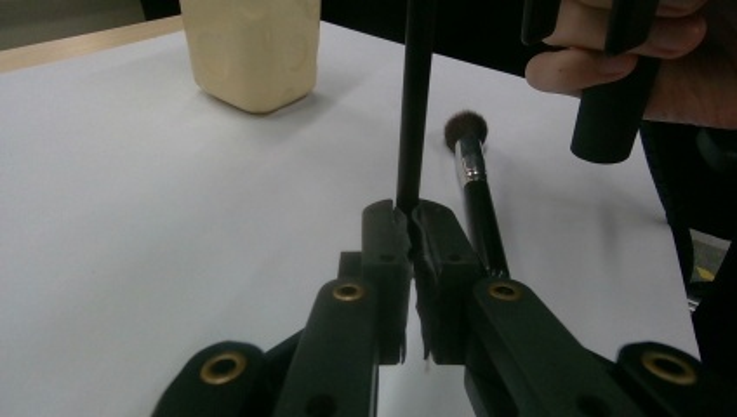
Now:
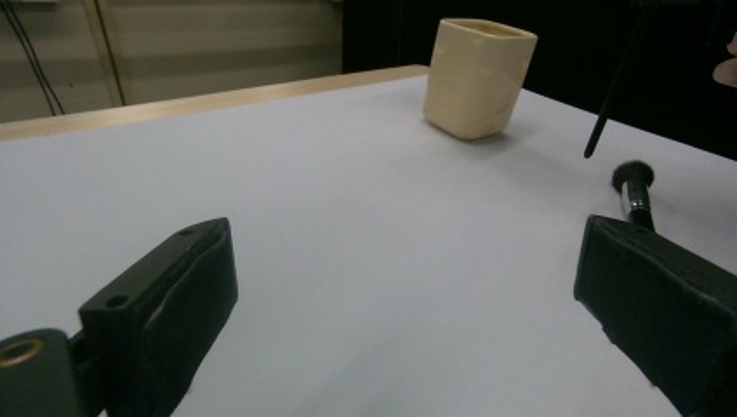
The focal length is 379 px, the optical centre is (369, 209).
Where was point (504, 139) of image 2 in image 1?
[316, 102]
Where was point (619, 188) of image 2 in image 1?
[453, 149]
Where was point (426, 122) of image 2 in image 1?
[205, 94]
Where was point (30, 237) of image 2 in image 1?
out of view
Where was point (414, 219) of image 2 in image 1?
[157, 285]
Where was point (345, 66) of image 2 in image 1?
[146, 13]
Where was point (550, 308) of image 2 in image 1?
hidden
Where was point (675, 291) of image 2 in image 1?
on the gripper
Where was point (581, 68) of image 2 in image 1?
out of view
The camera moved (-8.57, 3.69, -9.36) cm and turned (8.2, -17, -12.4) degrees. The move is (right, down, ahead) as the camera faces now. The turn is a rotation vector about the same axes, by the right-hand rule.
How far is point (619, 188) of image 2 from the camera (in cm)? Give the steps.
In image 1: (453, 149)
Lens distortion: small
Corrected for the turn = (453, 149) rotated by (-8.2, 17, 12.4) degrees = (588, 234)
Disparity in y = 234 − 188 = 46 px
Pixels from centre = 234 − 209 = 25 px
Depth = (focal length × move down − pixels from centre × move ahead) ÷ disparity = (379 × 3.69 − 25 × (-9.36)) ÷ 46 = (1398.51 − (-234)) ÷ 46 = 1632.51 ÷ 46 = 35.5 cm
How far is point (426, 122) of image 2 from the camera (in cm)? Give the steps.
In image 1: (205, 94)
Lens distortion: small
Corrected for the turn = (205, 94) rotated by (-8.2, 17, 12.4) degrees = (349, 139)
Disparity in x = 349 − 426 = -77 px
Pixels from centre = 349 − 369 = -20 px
Depth = (focal length × move right − pixels from centre × move ahead) ÷ disparity = (379 × (-8.57) − (-20) × (-9.36)) ÷ (-77) = (-3248.03 − 187.2) ÷ (-77) = -3435.23 ÷ (-77) = 44.6 cm
